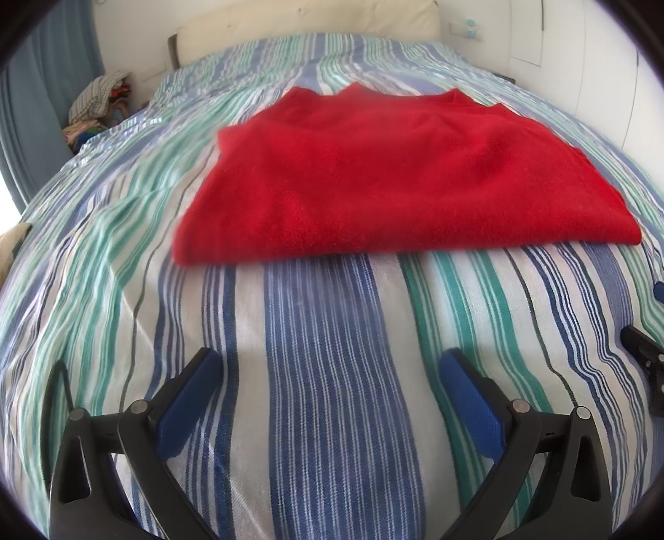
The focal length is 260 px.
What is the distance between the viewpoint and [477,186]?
130 mm

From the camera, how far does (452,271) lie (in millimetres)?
111

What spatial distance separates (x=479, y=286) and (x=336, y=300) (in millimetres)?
65

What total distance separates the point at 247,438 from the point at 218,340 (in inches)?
1.67

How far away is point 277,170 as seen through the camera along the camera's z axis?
0.483ft

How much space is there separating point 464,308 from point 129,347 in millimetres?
153

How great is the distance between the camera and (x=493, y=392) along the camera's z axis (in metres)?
0.06

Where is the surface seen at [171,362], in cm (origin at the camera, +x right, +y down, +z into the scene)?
(-6.8, 3.9, 9.0)

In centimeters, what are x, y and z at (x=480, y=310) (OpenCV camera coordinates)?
(6.4, 1.7, 9.8)

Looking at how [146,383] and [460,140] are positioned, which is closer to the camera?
[146,383]

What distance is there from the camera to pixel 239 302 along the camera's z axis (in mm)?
110

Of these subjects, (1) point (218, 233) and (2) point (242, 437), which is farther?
(1) point (218, 233)

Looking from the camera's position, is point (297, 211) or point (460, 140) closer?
point (297, 211)

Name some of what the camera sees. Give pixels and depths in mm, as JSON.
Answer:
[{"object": "bed", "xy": [333, 398], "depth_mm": 83}, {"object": "red sweater", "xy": [396, 183], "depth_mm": 137}]

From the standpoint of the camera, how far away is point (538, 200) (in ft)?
0.39

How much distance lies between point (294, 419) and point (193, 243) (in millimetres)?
94

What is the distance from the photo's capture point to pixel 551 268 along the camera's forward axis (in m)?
0.10

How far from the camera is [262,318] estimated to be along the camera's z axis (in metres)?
0.10
